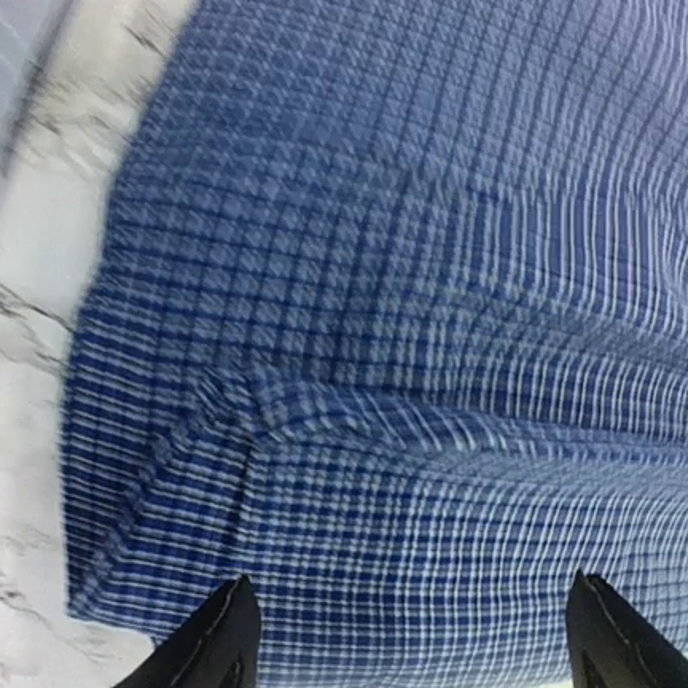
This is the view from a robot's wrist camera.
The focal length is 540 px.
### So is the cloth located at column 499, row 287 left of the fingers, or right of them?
right

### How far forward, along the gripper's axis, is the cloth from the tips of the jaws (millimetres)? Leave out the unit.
105

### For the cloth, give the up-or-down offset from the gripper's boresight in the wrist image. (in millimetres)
up by 26

